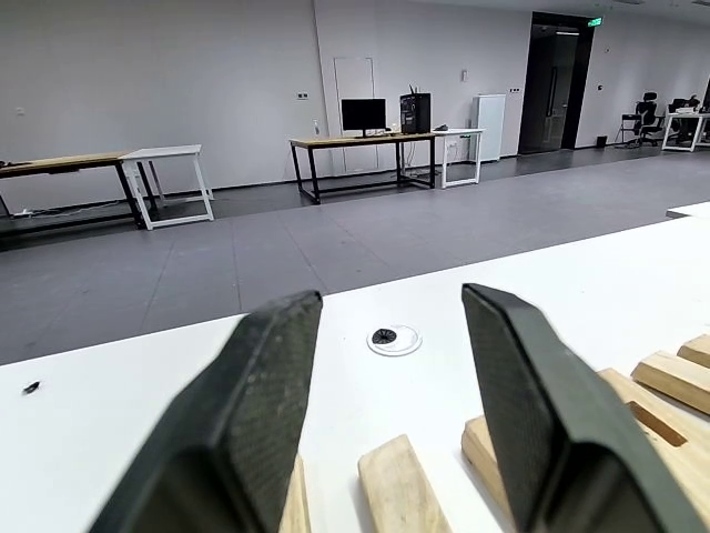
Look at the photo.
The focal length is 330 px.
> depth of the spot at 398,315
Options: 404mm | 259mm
404mm
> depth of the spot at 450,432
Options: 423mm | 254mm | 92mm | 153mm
254mm
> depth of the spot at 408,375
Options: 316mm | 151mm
316mm
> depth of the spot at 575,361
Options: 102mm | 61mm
61mm
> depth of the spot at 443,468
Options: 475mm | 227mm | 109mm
227mm
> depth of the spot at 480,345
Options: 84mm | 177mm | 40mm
84mm
